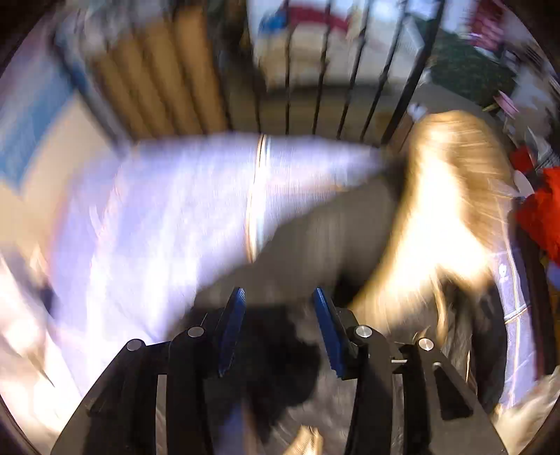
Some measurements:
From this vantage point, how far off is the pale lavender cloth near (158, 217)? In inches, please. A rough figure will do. 13 inches
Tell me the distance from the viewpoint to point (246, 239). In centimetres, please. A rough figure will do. 32 centimetres
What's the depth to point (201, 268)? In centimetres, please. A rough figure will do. 31 centimetres
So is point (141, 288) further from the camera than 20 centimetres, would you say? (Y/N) Y
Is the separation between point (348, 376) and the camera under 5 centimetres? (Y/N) N
